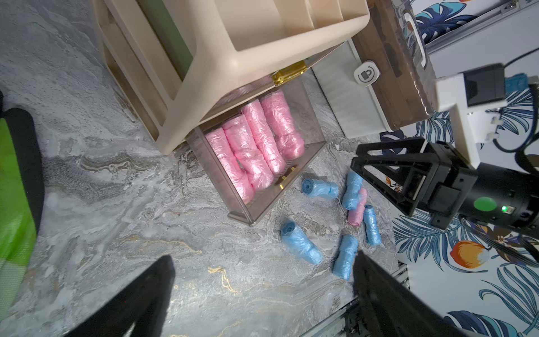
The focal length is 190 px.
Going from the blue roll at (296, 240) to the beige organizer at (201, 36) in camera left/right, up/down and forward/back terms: 10 cm to the left, 21 cm up and 29 cm back.
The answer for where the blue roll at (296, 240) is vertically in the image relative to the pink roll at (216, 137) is down.
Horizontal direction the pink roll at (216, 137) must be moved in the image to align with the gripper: right.
